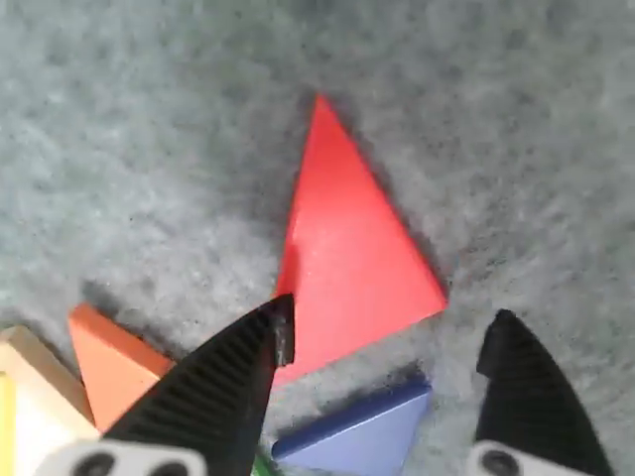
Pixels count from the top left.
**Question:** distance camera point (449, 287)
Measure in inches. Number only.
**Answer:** 5.1

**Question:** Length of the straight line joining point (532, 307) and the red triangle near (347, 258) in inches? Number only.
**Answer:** 2.2

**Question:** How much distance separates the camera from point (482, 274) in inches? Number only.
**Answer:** 5.0

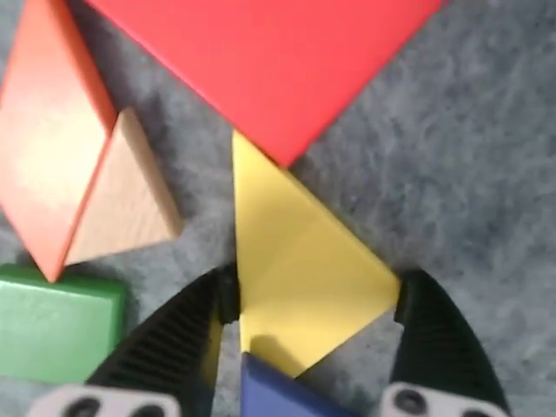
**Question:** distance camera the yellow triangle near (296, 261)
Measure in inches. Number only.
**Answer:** 4.2

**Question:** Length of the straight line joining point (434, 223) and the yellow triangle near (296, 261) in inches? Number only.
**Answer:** 1.6

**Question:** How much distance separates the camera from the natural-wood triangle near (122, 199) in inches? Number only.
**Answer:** 3.9

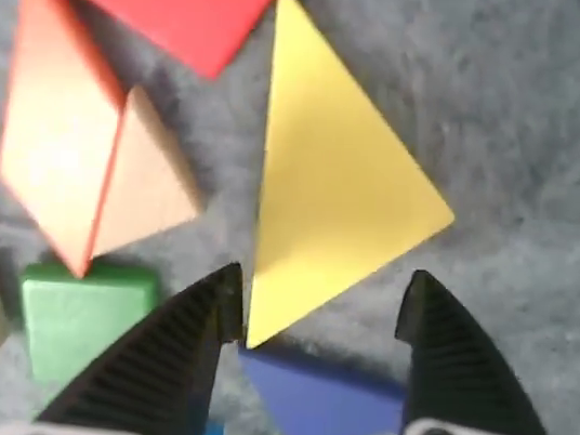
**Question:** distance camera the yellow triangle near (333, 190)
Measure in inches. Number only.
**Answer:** 4.7

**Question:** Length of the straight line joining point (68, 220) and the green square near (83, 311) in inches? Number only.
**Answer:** 1.1

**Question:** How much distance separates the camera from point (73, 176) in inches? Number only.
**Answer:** 4.6

